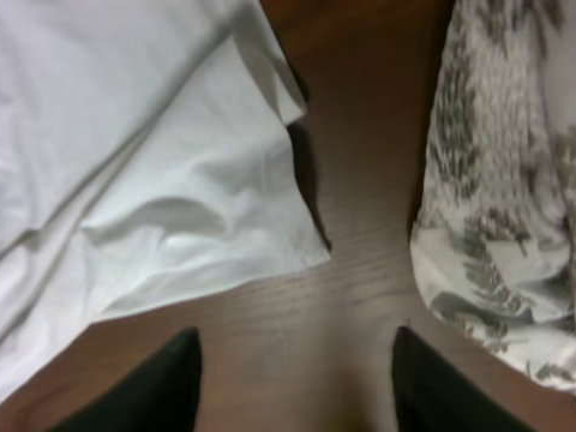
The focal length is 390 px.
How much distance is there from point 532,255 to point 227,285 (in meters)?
0.176

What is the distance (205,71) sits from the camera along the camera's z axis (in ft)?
0.605

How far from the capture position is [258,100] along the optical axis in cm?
18.7

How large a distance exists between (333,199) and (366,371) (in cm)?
14.7

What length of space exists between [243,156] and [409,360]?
0.157 meters

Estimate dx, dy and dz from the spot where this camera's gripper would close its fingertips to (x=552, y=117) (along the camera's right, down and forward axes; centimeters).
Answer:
(10.1, -7.3, 5.2)

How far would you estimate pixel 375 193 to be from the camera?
22.8cm

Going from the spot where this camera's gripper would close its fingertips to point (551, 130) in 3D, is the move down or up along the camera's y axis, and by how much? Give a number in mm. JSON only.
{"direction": "up", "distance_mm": 69}

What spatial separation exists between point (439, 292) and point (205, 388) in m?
0.201

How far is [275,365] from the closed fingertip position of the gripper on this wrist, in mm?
220

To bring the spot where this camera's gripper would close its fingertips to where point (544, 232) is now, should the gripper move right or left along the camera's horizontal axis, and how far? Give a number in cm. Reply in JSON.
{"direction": "right", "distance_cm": 11.3}

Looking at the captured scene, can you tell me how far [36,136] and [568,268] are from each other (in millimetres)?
289

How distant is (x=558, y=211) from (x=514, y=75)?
2.41 inches

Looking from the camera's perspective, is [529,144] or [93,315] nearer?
[529,144]

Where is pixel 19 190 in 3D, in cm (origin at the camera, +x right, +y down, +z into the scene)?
(-16.7, -1.6, 24.4)

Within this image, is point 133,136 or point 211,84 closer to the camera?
point 211,84

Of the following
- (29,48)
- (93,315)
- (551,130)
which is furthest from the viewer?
(93,315)

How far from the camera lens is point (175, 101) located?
20.1 cm

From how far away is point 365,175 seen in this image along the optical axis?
0.734ft

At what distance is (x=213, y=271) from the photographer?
25.3cm

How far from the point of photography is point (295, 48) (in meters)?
0.196

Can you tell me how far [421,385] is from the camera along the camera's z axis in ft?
0.237

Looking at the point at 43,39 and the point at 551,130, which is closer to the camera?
the point at 551,130

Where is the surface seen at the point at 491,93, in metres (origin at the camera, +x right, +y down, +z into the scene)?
(0.088, -0.053, 0.165)

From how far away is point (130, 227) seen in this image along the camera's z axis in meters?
0.231

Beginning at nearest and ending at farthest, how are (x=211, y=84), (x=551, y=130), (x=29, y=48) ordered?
(x=551, y=130) < (x=211, y=84) < (x=29, y=48)

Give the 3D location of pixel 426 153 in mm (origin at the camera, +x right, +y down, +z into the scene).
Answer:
(73, -33, 202)
